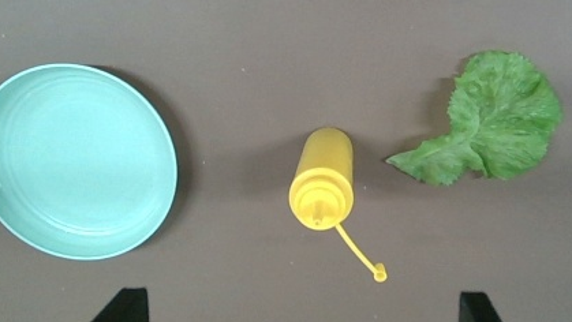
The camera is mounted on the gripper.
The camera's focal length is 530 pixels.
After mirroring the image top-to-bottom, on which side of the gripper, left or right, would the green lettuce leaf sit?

Right

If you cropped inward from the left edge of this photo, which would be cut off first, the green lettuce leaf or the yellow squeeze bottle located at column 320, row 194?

The yellow squeeze bottle

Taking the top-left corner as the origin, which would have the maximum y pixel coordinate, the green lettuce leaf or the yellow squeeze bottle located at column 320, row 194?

The yellow squeeze bottle

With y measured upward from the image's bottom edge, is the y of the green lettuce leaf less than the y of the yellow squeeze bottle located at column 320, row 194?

No

